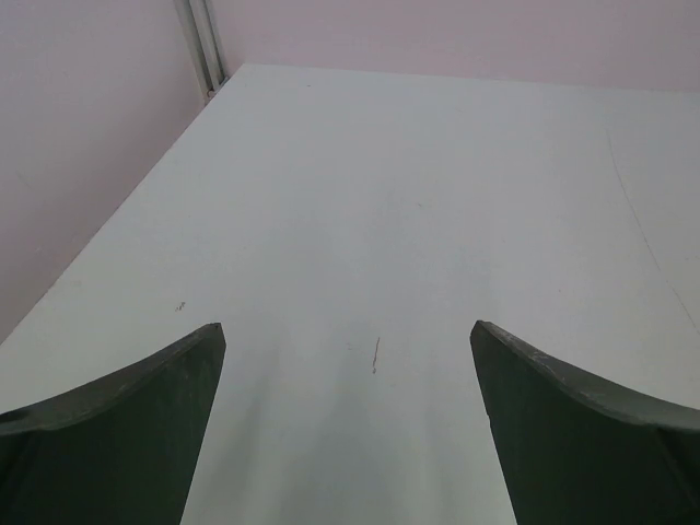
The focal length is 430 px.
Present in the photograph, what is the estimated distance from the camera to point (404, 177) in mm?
381

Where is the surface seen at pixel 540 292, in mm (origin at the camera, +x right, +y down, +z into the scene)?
(129, 18, 293)

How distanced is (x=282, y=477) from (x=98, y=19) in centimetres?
42.3

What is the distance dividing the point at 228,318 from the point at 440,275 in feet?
0.49

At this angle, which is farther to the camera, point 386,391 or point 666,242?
point 666,242

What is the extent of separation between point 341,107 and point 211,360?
39.2 centimetres

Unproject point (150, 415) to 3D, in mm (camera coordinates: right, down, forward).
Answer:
(-45, 33, 93)

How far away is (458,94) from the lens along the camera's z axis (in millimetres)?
480

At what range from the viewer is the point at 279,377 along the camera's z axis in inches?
9.95

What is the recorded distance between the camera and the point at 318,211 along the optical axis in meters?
0.35

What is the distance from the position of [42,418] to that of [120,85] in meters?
0.44

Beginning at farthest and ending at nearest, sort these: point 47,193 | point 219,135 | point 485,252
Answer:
point 219,135 > point 47,193 > point 485,252

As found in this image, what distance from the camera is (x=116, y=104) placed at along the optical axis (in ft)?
1.37

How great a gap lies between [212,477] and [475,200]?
0.910 ft

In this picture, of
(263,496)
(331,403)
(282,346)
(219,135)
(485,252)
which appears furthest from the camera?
(219,135)

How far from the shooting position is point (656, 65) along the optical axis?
0.46 m

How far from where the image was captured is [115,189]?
1.392 feet

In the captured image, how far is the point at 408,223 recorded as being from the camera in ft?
1.12

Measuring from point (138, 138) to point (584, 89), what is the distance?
1.628ft

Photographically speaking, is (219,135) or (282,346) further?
(219,135)

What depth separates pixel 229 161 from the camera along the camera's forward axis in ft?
1.32

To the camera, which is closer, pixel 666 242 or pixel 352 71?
pixel 666 242

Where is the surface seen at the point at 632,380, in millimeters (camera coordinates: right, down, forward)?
(164, 67, 249)
